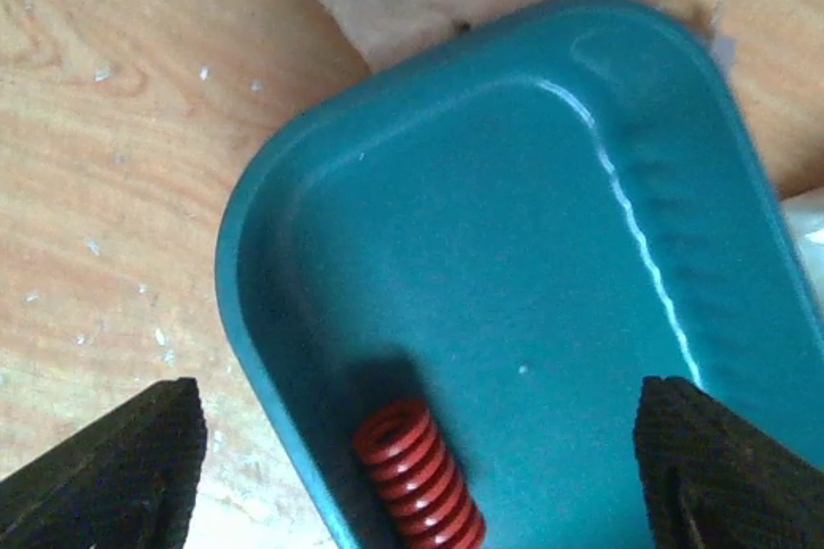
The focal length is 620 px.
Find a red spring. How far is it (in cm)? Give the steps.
Position in the image: (412, 470)
Opposite edges: (387, 504), (457, 469)
Size in pixels = √((457 − 387)² + (504 − 469)²) = 78 px
True size ≈ 2.6 cm
Distance from the camera = focal length × true size ÷ size in pixels = 620 × 2.6 ÷ 78 = 20.7 cm
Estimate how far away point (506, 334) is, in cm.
24.2
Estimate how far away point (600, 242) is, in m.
0.25
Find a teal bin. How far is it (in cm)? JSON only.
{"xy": [525, 223], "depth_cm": 24.2}
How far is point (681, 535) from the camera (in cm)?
7.9
